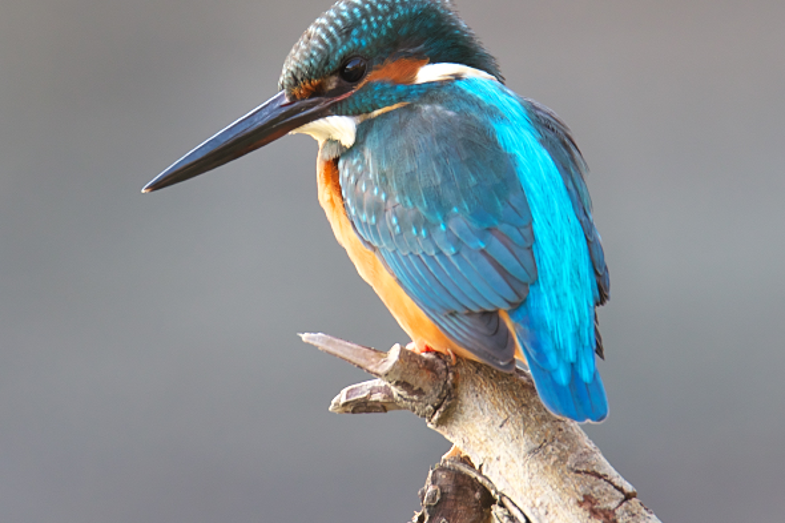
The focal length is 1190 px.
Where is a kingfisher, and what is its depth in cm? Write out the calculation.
Pixel: (443, 188)
Edges: (312, 28), (607, 411)
Apparent size = sqrt((607 - 312)^2 + (411 - 28)^2) = 483 px
Real size ≈ 10.0 cm
Distance = focal length * real size / apparent size = 1190 * 10.0 / 483 = 24.6 cm
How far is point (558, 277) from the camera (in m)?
0.23
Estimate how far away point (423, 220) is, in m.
0.24
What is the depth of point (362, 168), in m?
0.25
